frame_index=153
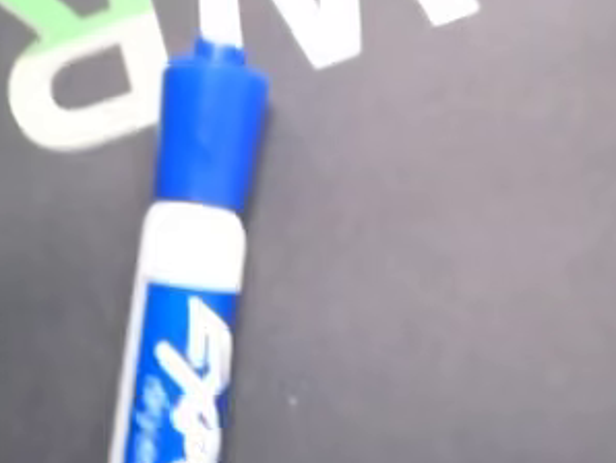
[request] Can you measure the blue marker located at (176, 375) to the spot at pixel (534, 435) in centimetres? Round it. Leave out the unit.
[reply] 6
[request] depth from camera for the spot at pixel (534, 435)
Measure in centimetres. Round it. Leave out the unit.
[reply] 12
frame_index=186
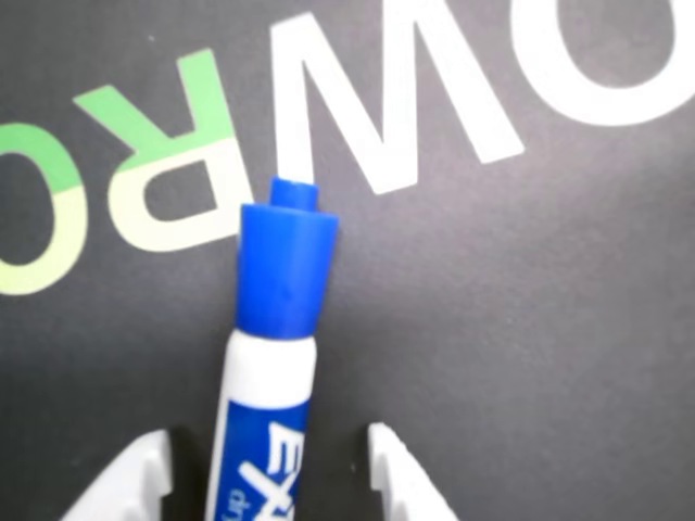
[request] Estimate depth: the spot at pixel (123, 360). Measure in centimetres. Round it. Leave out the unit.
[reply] 9
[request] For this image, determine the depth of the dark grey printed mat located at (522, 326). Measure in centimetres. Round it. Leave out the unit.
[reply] 8
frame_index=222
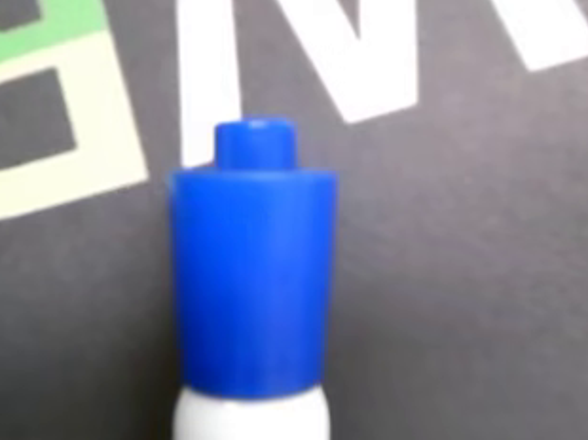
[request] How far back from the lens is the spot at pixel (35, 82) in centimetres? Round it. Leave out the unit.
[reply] 8
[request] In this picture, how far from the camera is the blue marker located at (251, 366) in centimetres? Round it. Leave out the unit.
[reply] 6
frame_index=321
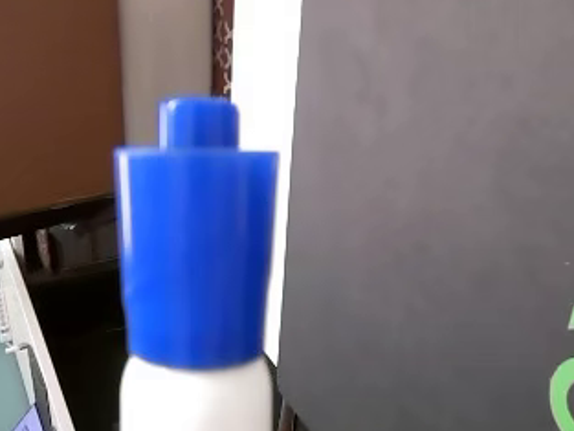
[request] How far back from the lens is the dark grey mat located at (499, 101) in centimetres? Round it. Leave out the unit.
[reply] 23
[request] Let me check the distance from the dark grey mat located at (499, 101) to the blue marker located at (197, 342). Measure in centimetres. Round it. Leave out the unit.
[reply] 18
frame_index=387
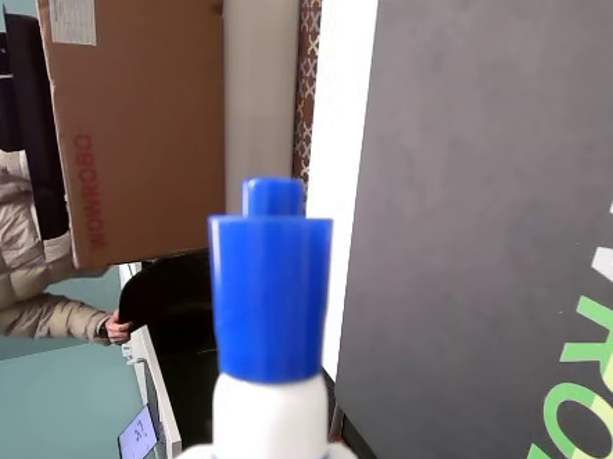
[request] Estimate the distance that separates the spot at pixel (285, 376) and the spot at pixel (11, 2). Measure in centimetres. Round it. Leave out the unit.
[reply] 240
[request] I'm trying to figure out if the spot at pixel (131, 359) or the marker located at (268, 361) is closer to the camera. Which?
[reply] marker located at (268, 361)
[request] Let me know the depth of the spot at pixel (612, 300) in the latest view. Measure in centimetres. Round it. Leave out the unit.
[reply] 19
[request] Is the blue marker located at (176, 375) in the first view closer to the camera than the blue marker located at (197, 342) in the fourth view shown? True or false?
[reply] False
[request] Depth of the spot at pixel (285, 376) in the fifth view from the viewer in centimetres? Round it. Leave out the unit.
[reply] 8
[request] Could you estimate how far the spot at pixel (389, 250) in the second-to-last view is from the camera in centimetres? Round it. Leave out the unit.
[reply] 29
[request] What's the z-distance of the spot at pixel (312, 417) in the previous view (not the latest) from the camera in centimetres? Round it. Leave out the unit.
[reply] 38
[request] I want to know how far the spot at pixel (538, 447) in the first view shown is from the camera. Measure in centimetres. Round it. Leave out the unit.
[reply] 12
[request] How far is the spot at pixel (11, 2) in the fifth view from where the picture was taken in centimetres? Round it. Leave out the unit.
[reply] 194
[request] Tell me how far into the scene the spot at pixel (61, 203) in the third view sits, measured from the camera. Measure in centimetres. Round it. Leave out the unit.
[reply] 8
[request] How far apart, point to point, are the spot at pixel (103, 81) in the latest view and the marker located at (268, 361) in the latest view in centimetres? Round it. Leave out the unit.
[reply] 56
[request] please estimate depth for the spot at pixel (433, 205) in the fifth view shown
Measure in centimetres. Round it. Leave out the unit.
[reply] 28
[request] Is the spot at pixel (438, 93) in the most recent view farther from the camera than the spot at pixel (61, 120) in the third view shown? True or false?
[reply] True
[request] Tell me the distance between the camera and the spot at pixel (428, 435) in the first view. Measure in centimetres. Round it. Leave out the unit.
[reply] 12
